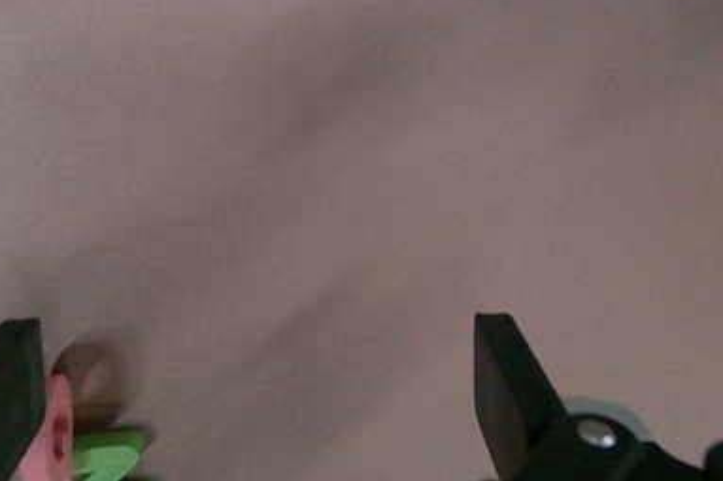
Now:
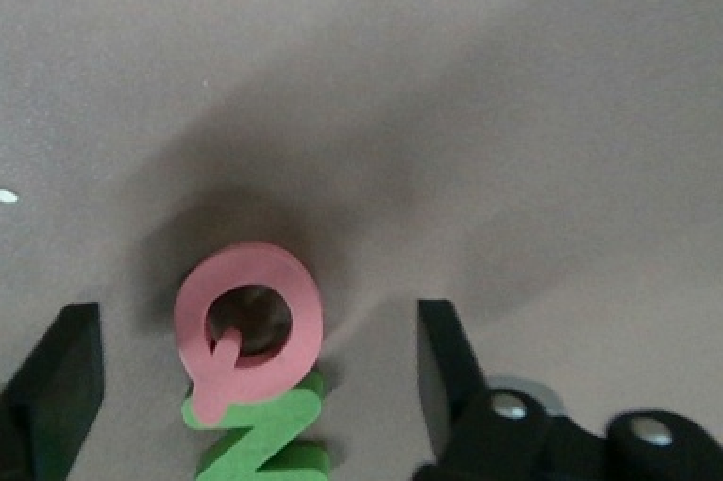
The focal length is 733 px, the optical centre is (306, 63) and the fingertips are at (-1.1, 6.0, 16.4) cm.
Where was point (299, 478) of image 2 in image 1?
out of view
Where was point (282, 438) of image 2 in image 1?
[113, 478]
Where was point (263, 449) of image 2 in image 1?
out of view
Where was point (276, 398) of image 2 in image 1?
[106, 453]
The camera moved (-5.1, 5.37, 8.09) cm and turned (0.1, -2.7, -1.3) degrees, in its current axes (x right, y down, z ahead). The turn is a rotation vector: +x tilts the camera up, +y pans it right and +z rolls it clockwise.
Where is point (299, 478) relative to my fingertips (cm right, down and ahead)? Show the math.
Same point in image 1: out of view, so can't triangulate
Depth ≈ 16.7 cm
Right of the camera ≈ -0.2 cm
Down from the camera ≈ 9.6 cm
Offset = (right, down, depth) - fingertips = (-0.2, 9.6, 16.7) - (-1.1, 6.0, 16.4) = (0.9, 3.6, 0.3) cm
Between the fingers? no
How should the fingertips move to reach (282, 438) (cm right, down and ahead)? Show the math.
Same point in image 1: (113, 478)
Lens distortion: small
With the camera's turn undone = (113, 478) rotated by (-0.1, 2.7, 1.3) degrees = (140, 471)
Shift in x = 140 - 282 = -142 px
Pixels from centre = 140 - 306 = -166 px
Depth = (focal length · move right - pixels from centre · move ahead) / shift = (733 · (-5.1) - (-166) · 8.09) / (-142) = (-3738.3 - (-1342.94)) / (-142) = -2395.36 / (-142) = 16.9 cm
Right of the camera = (x - centre x) · depth / focal length = (282 - 306) · 16.9 / 733 = -0.6 cm
Down from the camera = (y - centre y) · depth / focal length = (438 - 63) · 16.9 / 733 = 8.6 cm
Offset = (right, down, depth) - fingertips = (-0.6, 8.6, 16.9) - (-1.1, 6.0, 16.4) = (0.5, 2.6, 0.5) cm
Between the fingers? no
